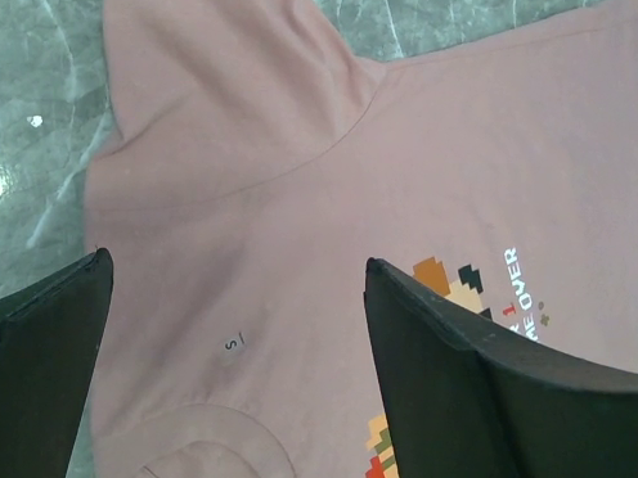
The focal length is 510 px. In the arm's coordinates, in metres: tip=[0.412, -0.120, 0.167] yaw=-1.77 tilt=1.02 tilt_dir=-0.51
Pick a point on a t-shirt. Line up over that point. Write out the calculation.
T-shirt: at (497, 165)
Where the gripper would land: (130, 254)
Offset right in the image ≈ 0.297 m
Offset up in the image ≈ 0.073 m
Image right, in the arm's axes = (cos(yaw), sin(yaw)) = (cos(-1.77), sin(-1.77)) = (-0.198, -0.980)
Image up, in the arm's axes = (-sin(yaw), cos(yaw)) = (0.980, -0.198)
Move = offset right * image right + offset up * image up = 0.297 * (-0.198, -0.980) + 0.073 * (0.980, -0.198) = (0.013, -0.306) m
Target = tip + move = (0.412, -0.120) + (0.013, -0.306) = (0.425, -0.426) m
Distance to move = sqrt(0.013^2 + (-0.306)^2) = 0.306 m
Lined up before moving (within 0.02 m)? 0.306 >= 0.02, so no
